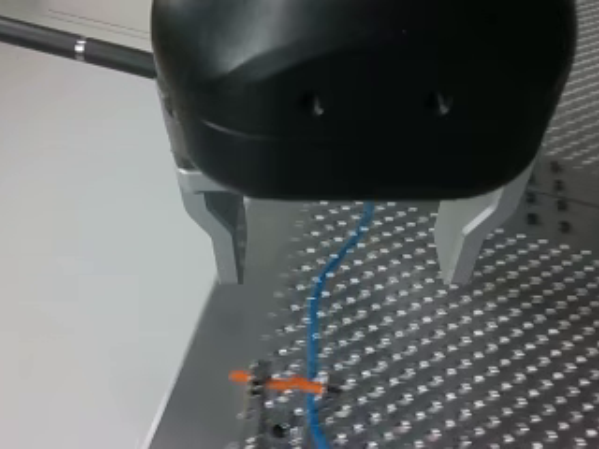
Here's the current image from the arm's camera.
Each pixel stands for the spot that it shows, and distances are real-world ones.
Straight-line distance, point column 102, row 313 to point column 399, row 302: 23.4 centimeters.
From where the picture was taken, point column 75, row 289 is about 46.3 centimeters away.
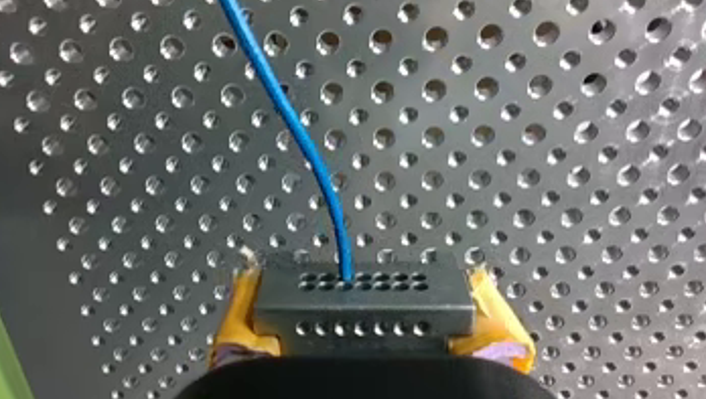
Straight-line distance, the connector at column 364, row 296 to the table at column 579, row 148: 16.6 centimeters.
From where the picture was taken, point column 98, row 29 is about 23.4 centimeters away.
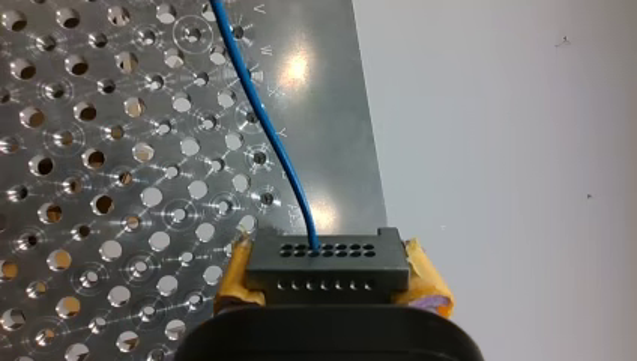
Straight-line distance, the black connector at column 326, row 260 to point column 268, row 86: 13.3 centimeters.
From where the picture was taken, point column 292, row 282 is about 10.5 centimeters away.
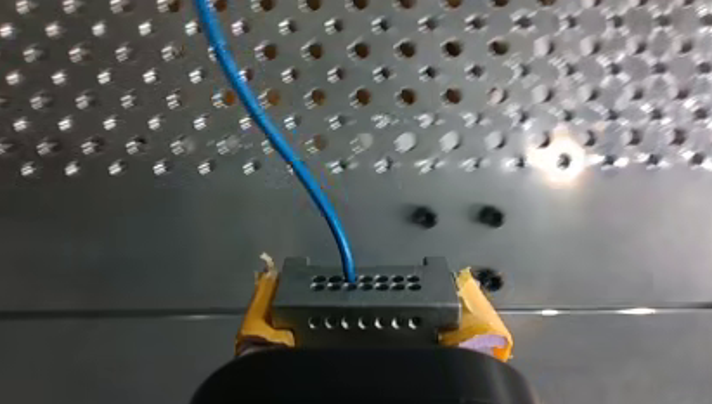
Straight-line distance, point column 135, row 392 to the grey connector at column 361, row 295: 18.8 centimeters.
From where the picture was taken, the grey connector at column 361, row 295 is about 11.6 centimeters away.
